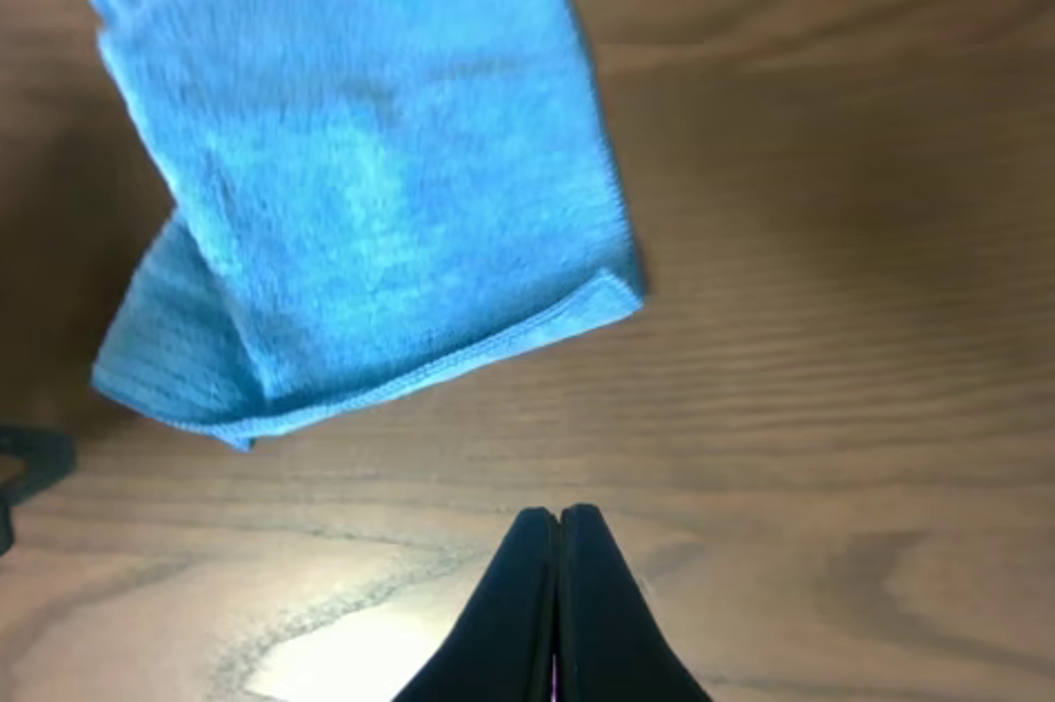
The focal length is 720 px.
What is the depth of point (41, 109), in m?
0.312
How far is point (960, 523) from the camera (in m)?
0.256
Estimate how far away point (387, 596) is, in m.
0.270
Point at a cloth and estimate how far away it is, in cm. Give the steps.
Location: (343, 43)
Endpoints: (163, 175), (609, 155)
Apparent span = √((609 − 163)² + (175 − 155)²) = 446 px
True span ≈ 16.4 cm
Depth = focal length × true span ÷ apparent span = 720 × 16.4 ÷ 446 = 26.5 cm
